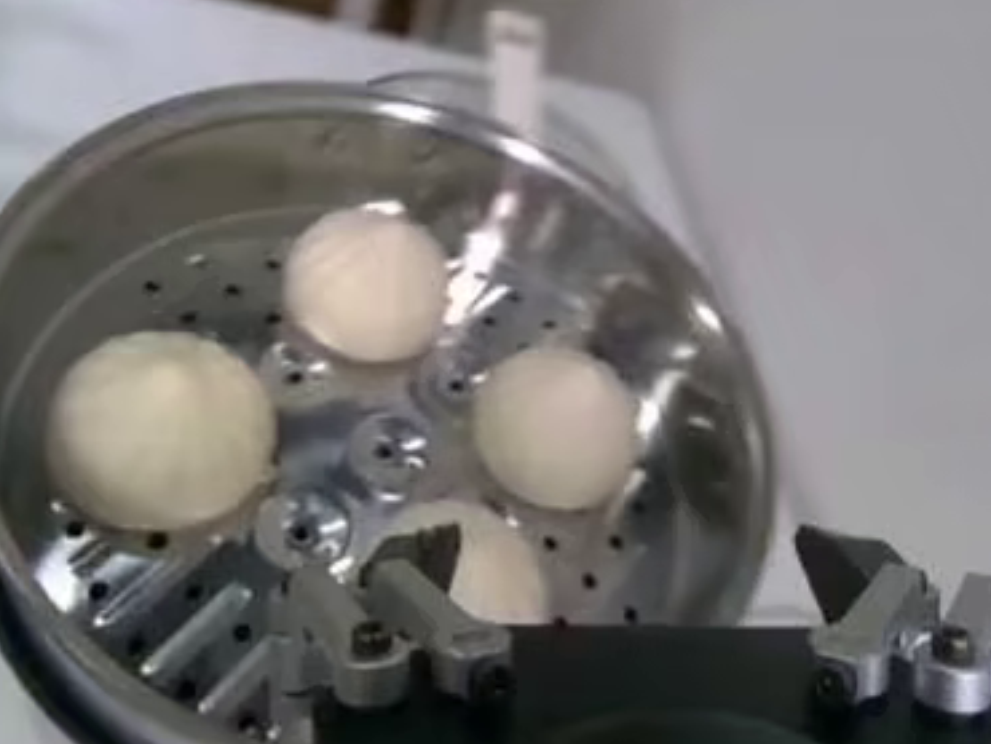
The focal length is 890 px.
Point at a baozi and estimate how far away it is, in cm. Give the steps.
Position in the image: (159, 429)
Opposite edges: (160, 333), (160, 531)
Apparent size = 531 - 333 = 198 px
Physical size ~ 7.0 cm
Depth = focal length * physical size / apparent size = 890 * 7.0 / 198 = 31.5 cm
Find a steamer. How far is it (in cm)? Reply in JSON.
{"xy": [46, 268], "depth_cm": 32.9}
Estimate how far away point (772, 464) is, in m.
0.360
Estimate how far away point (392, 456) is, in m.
0.378
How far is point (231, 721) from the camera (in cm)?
29.1
